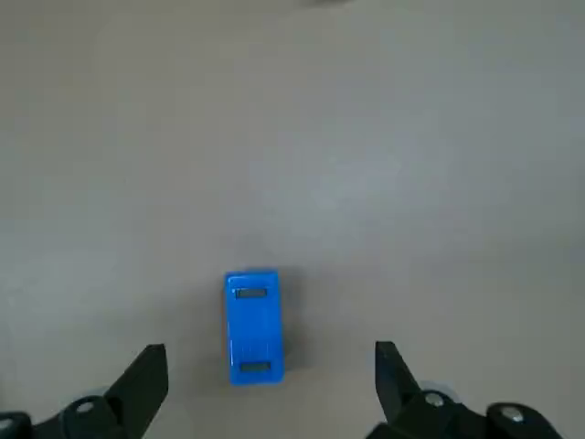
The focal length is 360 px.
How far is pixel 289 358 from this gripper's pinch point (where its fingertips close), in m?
0.236

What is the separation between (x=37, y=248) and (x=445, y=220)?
0.442m

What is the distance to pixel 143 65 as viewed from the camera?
1.269 ft

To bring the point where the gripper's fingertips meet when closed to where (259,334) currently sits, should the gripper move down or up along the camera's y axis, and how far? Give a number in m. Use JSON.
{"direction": "down", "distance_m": 0.055}

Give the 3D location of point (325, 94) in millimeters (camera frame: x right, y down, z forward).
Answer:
(35, -137, 382)

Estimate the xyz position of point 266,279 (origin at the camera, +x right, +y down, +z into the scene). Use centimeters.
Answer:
(-2.7, 5.7, 34.8)

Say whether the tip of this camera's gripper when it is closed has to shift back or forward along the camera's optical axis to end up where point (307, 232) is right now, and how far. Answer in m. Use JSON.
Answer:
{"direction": "forward", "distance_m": 0.222}

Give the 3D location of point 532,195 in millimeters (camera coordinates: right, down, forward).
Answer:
(255, -28, 374)

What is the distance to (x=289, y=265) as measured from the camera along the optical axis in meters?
0.377

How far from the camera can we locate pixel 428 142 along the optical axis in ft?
1.241

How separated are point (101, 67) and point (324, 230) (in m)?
0.304

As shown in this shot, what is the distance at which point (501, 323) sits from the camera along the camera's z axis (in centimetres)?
37.1

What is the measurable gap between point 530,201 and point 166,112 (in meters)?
0.403

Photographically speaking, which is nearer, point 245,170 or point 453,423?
point 453,423

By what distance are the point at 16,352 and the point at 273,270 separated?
29.2 cm

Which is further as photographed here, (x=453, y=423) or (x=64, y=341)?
(x=64, y=341)

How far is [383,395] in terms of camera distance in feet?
0.413

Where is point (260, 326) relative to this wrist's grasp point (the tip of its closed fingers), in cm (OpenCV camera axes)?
(-2.4, 4.8, 18.7)

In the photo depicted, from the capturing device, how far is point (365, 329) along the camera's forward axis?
0.373m

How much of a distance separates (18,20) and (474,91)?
0.506 metres

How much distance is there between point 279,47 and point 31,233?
0.339m

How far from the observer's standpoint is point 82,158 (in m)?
0.385

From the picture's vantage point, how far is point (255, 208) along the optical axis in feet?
1.245

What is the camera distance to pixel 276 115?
0.382m
